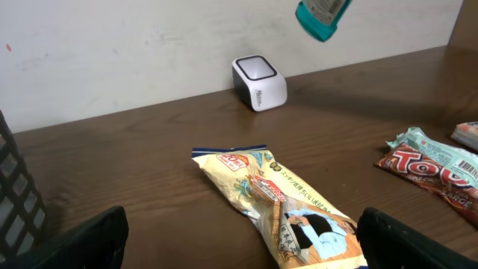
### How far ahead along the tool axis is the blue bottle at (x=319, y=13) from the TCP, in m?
About 0.346 metres

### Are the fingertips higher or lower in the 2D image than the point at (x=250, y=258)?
Higher

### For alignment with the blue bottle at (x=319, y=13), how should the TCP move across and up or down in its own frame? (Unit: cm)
12.1 centimetres to the right / 7.6 centimetres up

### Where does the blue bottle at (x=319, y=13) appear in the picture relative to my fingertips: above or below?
Above

